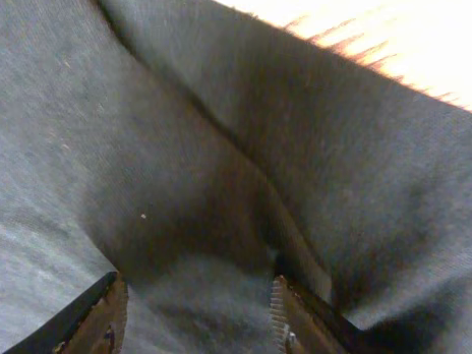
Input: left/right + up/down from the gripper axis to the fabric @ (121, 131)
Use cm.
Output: left by 2.1 cm, up by 4.2 cm
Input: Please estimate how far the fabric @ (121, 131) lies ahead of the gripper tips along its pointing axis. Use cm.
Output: 1.7 cm
